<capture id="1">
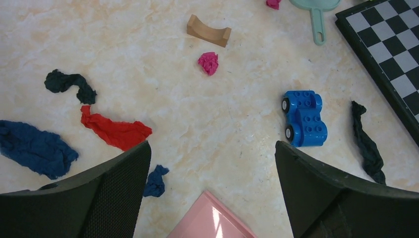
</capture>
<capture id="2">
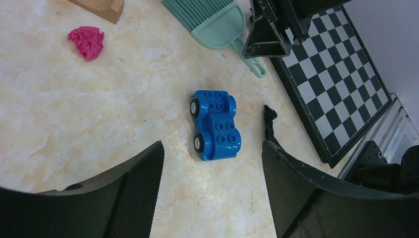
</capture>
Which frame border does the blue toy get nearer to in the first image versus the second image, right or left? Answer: right
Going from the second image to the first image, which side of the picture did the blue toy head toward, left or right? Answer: right
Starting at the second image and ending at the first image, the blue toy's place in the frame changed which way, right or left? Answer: right
